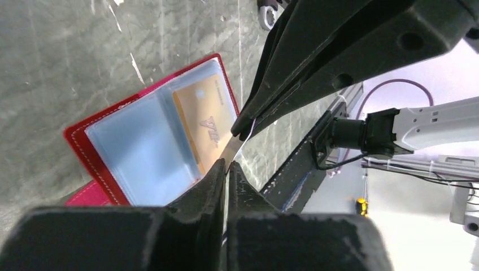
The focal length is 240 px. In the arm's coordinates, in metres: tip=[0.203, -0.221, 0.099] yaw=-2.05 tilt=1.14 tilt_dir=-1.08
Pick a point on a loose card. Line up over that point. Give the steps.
Loose card: pixel (233, 148)
Where the gripper would land: (156, 154)
Offset right in the image: about 0.011 m
Offset up in the image: about 0.009 m
Image right, in the arm's axes = (cos(yaw), sin(yaw)) = (cos(-2.05), sin(-2.05)) = (-0.461, -0.887)
Image up, in the arm's axes = (-sin(yaw), cos(yaw)) = (0.887, -0.461)
Move = offset right * image right + offset up * image up = 0.011 * (-0.461, -0.887) + 0.009 * (0.887, -0.461) = (0.003, -0.014) m
New position = tip + move = (0.203, -0.221) + (0.003, -0.014) = (0.206, -0.235) m
Length of the move = sqrt(0.003^2 + (-0.014)^2) = 0.014 m
Lined up to begin with (within 0.02 m)? 0.014 < 0.02, so yes
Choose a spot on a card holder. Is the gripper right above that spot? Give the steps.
Card holder: pixel (141, 153)
Where the gripper would land: (156, 154)
Offset right in the image: about -0.013 m
Offset up in the image: about 0.002 m
Image right, in the arm's axes = (cos(yaw), sin(yaw)) = (cos(-2.05), sin(-2.05)) = (-0.461, -0.887)
Image up, in the arm's axes = (-sin(yaw), cos(yaw)) = (0.887, -0.461)
Move = offset right * image right + offset up * image up = -0.013 * (-0.461, -0.887) + 0.002 * (0.887, -0.461) = (0.008, 0.011) m
New position = tip + move = (0.203, -0.221) + (0.008, 0.011) = (0.211, -0.210) m
Length of the move = sqrt(0.008^2 + 0.011^2) = 0.014 m
Lined up (within 0.02 m)? 0.014 < 0.02, so yes
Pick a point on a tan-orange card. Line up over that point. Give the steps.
Tan-orange card: pixel (204, 116)
Where the gripper would land: (156, 154)
Offset right in the image: about 0.044 m
Offset up in the image: about 0.033 m
Image right, in the arm's axes = (cos(yaw), sin(yaw)) = (cos(-2.05), sin(-2.05)) = (-0.461, -0.887)
Image up, in the arm's axes = (-sin(yaw), cos(yaw)) = (0.887, -0.461)
Move = offset right * image right + offset up * image up = 0.044 * (-0.461, -0.887) + 0.033 * (0.887, -0.461) = (0.009, -0.054) m
New position = tip + move = (0.203, -0.221) + (0.009, -0.054) = (0.212, -0.275) m
Length of the move = sqrt(0.009^2 + (-0.054)^2) = 0.055 m
Lined up to begin with (within 0.02 m)? 0.055 >= 0.02, so no
